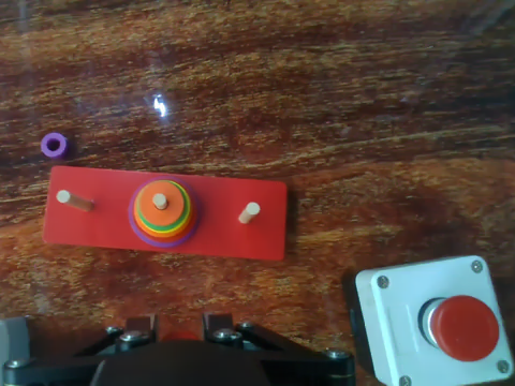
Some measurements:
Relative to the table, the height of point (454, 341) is 3.7 inches.
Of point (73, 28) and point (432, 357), point (73, 28) is lower.
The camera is 13.9 inches above the table.
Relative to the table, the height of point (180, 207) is 1.9 inches.
